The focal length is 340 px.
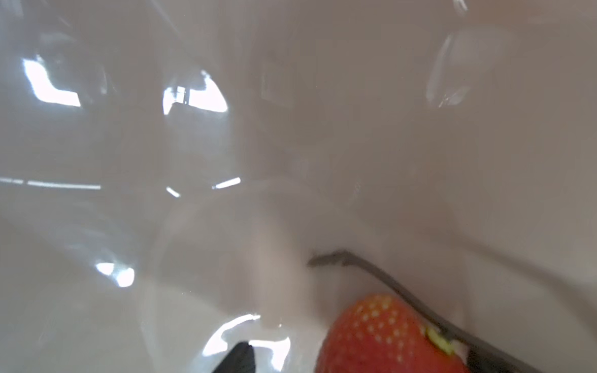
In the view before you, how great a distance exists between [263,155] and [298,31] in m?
0.029

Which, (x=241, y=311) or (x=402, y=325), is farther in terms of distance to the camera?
(x=241, y=311)

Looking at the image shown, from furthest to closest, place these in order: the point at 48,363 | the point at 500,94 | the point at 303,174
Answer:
the point at 48,363 → the point at 303,174 → the point at 500,94

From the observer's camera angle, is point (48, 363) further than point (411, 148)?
Yes

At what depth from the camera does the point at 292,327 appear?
0.105 m

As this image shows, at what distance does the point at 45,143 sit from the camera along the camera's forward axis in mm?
94

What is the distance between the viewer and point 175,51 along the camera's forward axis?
0.272 ft

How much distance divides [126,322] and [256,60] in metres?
0.080

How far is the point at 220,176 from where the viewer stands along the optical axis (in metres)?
0.093

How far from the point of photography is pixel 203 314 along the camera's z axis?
0.353ft

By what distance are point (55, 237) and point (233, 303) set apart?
48mm

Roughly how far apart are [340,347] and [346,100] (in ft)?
0.184

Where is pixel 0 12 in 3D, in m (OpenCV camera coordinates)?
(-0.063, -0.035, 0.085)

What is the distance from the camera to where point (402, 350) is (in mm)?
79

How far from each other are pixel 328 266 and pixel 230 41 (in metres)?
0.059

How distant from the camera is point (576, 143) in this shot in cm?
6.3

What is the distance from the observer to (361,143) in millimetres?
82

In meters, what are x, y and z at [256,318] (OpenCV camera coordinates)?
(-0.011, 0.036, 0.106)

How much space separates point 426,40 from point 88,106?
3.11 inches

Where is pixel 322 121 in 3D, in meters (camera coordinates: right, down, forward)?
(0.006, -0.015, 0.082)

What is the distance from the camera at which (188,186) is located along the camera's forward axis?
95 mm

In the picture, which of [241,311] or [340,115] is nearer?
[340,115]

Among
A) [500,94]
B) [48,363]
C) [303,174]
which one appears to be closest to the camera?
[500,94]
